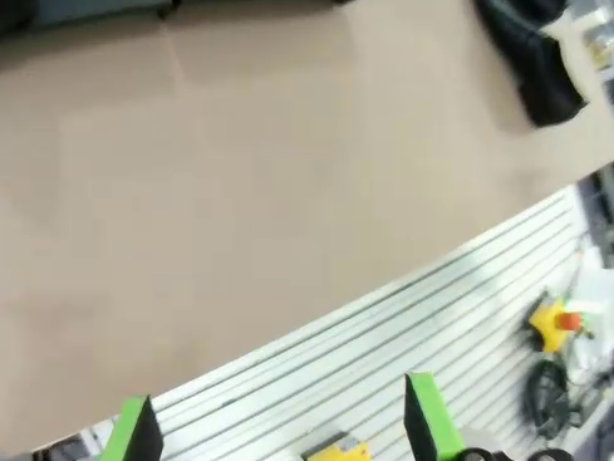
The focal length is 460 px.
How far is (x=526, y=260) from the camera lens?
2.666 ft

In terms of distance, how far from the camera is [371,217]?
497 mm

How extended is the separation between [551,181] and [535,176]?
0.157 ft

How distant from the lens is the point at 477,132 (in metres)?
0.600

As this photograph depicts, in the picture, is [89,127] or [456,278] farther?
[456,278]

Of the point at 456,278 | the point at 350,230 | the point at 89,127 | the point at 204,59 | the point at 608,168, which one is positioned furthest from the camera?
the point at 608,168

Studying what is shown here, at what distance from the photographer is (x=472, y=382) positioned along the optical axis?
715 millimetres

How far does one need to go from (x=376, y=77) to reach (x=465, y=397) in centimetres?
52.8

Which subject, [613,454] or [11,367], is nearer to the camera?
[11,367]

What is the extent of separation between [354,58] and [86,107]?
1.019 ft

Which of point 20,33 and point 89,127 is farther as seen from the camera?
point 89,127

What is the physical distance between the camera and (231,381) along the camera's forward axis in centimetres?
54.2

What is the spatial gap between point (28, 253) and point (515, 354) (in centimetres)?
79.1

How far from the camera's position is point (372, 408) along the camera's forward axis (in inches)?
24.53

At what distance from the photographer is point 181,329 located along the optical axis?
39.1cm

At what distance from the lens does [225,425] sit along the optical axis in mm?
529

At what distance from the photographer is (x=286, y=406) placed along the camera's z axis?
568 mm

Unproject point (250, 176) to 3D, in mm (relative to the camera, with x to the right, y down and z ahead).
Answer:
(-55, -53, 442)

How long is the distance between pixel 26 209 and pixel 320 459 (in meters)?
0.451

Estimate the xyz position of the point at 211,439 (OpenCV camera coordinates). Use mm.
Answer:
(-117, 259, 518)

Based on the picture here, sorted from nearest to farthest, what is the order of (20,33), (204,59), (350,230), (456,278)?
1. (20,33)
2. (204,59)
3. (350,230)
4. (456,278)

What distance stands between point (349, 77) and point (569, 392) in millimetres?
795

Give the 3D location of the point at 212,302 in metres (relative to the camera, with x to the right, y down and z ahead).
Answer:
(-0.086, 0.065, 0.408)
